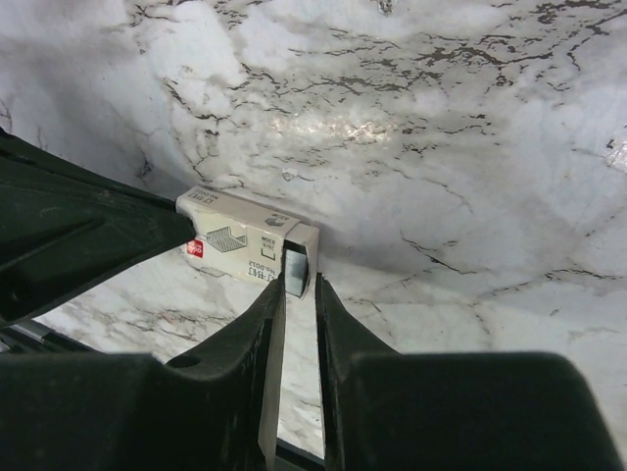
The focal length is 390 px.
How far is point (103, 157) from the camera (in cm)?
19.8
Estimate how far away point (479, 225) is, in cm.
12.8
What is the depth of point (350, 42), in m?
0.116
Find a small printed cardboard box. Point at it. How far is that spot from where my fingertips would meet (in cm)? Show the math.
Where the fingertips would meet: pixel (300, 288), depth ≈ 14.9 cm
Small printed cardboard box: pixel (247, 240), depth ≈ 15.9 cm
Ahead = object depth − fingertip depth = 15.9 − 14.9 = 1.0 cm
Right of the fingertips ≈ -2.2 cm
Down from the fingertips ≈ -1.8 cm
Straight-line distance = √(ahead² + right² + down²) = √(1.0² + (-2.2)² + (-1.8)²) = 3.0 cm
